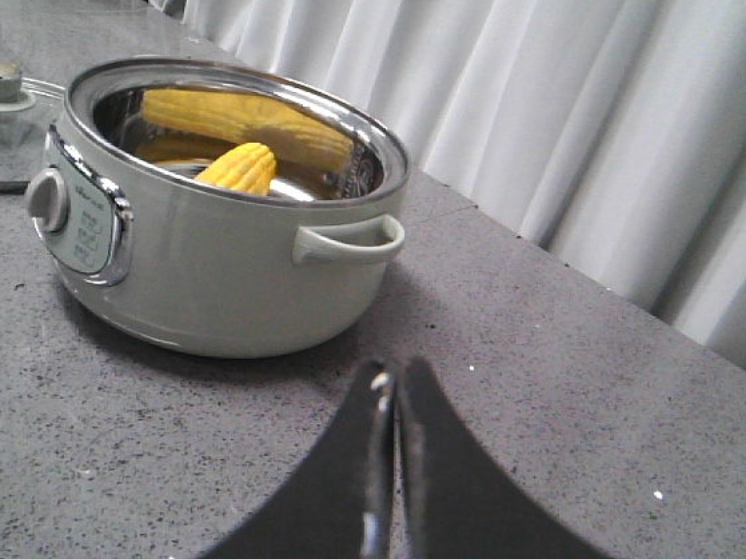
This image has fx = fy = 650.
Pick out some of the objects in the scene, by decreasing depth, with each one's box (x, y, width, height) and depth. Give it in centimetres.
- yellow corn: [141, 88, 213, 84], 55.1 cm
- yellow corn: [196, 143, 80, 52], 49.5 cm
- gray cooking pot: [25, 57, 385, 301], 37.3 cm

